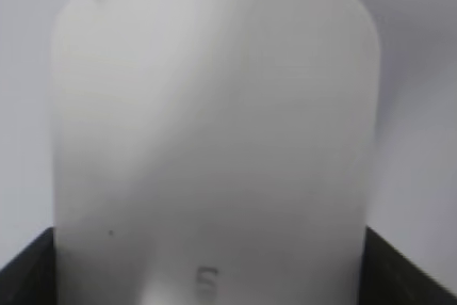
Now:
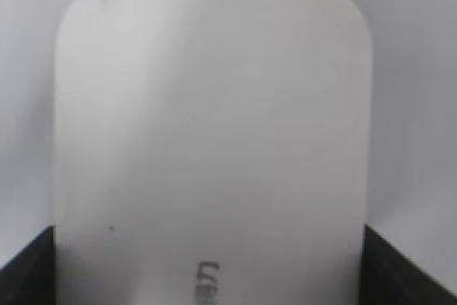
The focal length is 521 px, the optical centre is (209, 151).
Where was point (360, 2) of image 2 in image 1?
out of view
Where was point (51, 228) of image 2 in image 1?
on the gripper
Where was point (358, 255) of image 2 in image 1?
on the gripper
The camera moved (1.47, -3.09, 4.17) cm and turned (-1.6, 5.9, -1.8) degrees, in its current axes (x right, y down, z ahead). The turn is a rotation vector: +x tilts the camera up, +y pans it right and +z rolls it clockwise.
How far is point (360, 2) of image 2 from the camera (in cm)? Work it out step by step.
Match in image 1: out of view, so can't triangulate
Estimated depth ≈ 13.0 cm
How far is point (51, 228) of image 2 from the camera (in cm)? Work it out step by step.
Match in image 1: it moves with the camera, so can't triangulate
Estimated depth ≈ 11.4 cm
